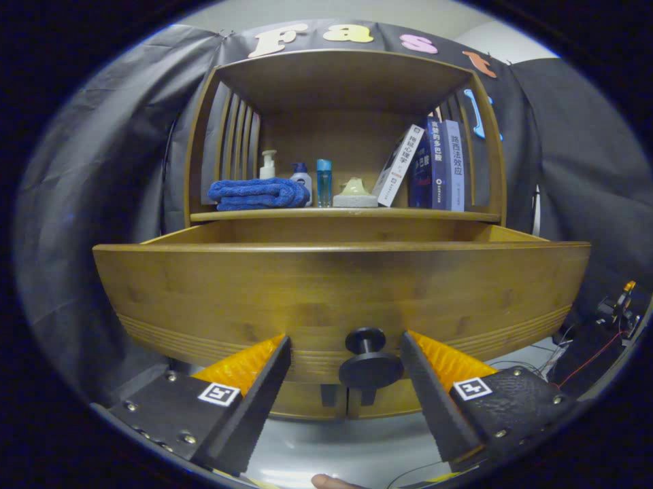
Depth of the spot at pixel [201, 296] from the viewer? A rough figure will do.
14 cm
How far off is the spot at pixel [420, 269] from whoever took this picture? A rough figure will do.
13 cm
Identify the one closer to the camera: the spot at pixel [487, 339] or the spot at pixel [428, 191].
the spot at pixel [487, 339]
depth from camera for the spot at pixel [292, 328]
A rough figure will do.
14 cm
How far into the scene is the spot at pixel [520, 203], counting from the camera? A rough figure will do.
69 cm
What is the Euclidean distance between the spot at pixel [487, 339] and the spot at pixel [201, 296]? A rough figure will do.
24 cm
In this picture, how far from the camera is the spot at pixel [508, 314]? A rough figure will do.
13 cm
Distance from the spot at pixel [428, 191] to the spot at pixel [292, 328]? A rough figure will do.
47 cm
